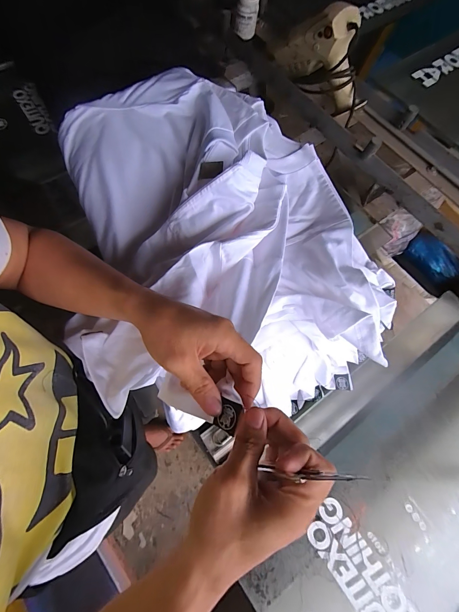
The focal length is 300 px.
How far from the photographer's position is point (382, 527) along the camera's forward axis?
489 mm

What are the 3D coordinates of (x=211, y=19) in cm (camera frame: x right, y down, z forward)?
(-6.0, -89.9, 86.4)

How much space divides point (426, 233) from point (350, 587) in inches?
62.18

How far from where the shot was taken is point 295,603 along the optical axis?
450 millimetres

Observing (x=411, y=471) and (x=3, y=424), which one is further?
(x=411, y=471)

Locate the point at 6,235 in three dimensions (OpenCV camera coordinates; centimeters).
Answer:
(-24.1, -7.7, 29.6)

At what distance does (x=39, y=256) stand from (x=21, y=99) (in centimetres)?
66.8

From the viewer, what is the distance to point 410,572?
1.568 ft

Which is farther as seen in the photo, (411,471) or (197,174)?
(411,471)

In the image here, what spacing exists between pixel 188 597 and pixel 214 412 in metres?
0.12

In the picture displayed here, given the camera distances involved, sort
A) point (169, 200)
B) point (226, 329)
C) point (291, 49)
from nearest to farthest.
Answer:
point (226, 329) → point (169, 200) → point (291, 49)

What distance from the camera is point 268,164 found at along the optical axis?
1.659 ft

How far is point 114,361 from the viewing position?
361 mm

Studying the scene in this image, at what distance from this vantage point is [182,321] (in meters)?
0.27

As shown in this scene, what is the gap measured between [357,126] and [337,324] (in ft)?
2.29

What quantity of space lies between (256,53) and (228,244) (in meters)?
0.90

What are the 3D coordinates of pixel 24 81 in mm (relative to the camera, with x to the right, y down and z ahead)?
(-546, -598, 702)

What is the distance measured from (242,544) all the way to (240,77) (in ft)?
3.45

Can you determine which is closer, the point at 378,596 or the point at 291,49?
the point at 378,596

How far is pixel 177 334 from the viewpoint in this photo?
259 mm

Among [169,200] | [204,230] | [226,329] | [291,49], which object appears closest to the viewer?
[226,329]

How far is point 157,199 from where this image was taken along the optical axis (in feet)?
1.69

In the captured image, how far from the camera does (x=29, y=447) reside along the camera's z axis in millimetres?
308
